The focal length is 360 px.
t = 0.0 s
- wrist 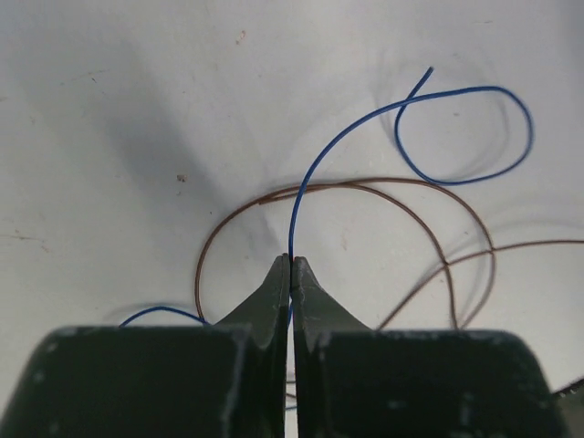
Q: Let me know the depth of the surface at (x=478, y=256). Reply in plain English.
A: Maybe 19.4 cm.
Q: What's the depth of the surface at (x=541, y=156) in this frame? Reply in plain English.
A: Looks like 17.8 cm.
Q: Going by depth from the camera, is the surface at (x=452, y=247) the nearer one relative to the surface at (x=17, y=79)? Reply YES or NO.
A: NO
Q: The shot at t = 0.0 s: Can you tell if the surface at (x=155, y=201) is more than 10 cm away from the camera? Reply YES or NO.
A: YES
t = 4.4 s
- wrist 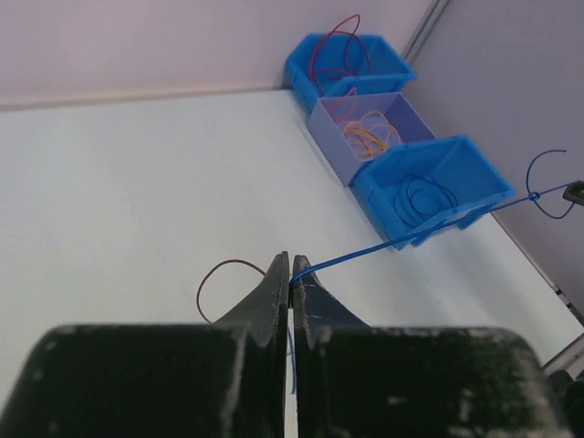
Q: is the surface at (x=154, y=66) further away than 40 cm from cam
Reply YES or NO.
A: YES
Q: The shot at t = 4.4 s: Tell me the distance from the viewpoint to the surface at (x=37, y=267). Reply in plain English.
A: Somewhere near 44.0 cm.
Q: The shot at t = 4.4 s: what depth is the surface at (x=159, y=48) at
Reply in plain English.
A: About 61.6 cm from the camera.
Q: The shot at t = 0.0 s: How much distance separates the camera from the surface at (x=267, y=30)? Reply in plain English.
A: It's about 13.6 cm away.
